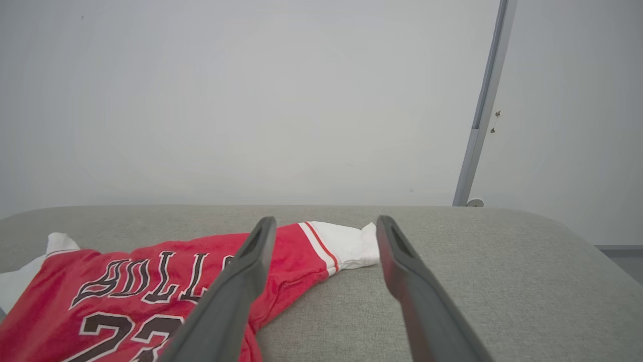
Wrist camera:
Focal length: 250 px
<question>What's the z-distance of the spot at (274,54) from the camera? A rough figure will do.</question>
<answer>19 inches.</answer>
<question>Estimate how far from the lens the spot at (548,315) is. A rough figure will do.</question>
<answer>9 inches.</answer>
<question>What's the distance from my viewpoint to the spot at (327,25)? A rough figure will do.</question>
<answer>18 inches.</answer>
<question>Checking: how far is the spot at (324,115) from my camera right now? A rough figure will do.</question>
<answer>21 inches.</answer>
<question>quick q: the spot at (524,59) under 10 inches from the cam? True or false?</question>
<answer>False.</answer>
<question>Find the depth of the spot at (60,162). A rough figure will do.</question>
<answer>24 inches.</answer>
